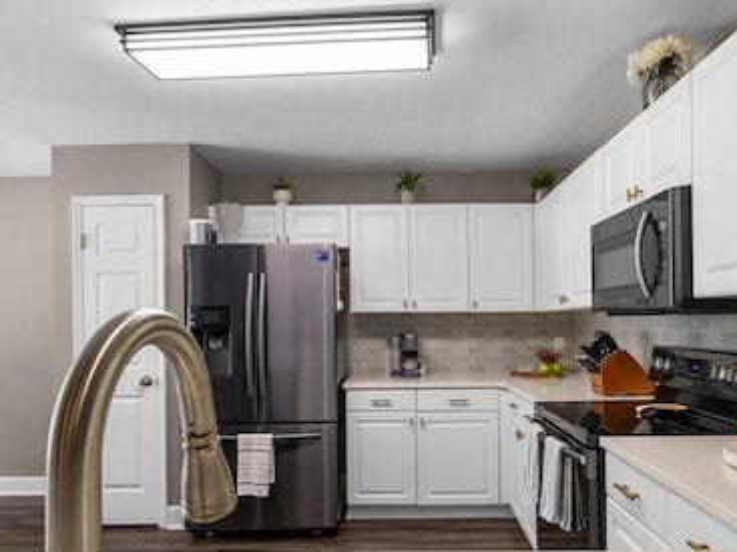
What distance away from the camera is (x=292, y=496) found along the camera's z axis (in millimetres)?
3388

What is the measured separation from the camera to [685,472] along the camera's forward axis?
1.42m

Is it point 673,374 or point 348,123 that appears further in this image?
point 348,123

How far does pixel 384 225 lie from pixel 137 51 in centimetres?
201

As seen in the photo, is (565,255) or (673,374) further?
(565,255)

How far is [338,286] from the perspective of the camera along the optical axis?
3.66m

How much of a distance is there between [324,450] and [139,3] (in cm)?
237

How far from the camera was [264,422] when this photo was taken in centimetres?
343

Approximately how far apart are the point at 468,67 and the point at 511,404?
190 centimetres

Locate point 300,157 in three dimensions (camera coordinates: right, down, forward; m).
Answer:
(-0.43, -0.76, 3.99)

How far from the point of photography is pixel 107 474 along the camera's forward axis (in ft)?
11.9

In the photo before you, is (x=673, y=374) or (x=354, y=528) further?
(x=354, y=528)

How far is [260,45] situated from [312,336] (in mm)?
1661

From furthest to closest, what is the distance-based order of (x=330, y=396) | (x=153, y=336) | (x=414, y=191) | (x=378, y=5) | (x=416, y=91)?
(x=414, y=191) → (x=330, y=396) → (x=416, y=91) → (x=378, y=5) → (x=153, y=336)

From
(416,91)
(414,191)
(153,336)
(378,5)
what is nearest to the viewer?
(153,336)

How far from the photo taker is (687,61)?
2178 mm

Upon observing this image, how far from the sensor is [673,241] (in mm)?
1889

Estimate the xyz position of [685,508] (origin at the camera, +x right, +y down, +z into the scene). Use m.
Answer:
(0.74, 0.55, 1.33)

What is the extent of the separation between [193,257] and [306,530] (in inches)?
67.2

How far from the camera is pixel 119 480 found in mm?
3627

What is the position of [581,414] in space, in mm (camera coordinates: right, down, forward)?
(834, 544, 2272)

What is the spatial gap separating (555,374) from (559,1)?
7.99ft

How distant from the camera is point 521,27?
2.27 meters
